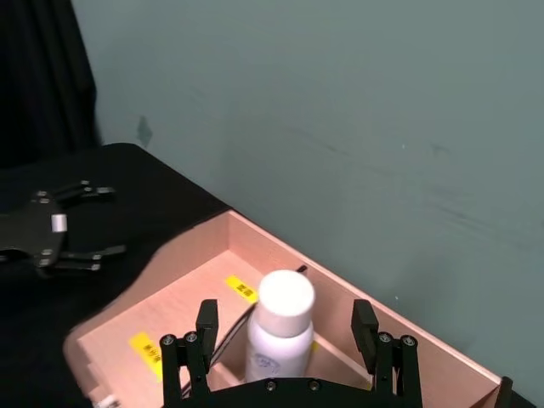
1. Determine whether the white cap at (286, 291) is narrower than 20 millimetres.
no
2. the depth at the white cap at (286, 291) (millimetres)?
around 203 millimetres
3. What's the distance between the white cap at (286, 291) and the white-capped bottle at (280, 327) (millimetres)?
around 21 millimetres
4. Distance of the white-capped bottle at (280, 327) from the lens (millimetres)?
around 199 millimetres
